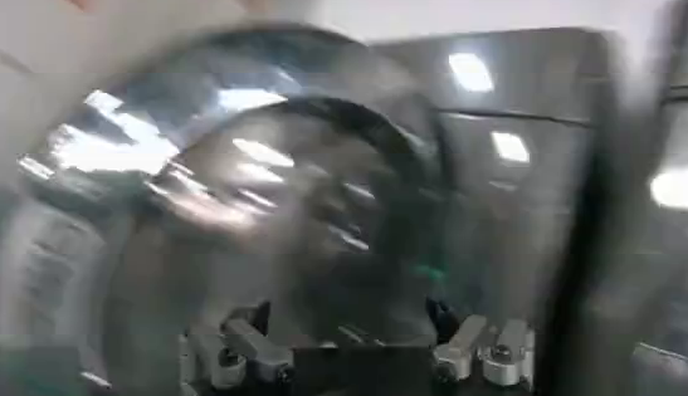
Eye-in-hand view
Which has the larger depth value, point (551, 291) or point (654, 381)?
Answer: That's point (551, 291).
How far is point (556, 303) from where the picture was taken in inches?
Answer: Depth: 23.1 inches.
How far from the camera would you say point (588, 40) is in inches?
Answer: About 23.5 inches from the camera.
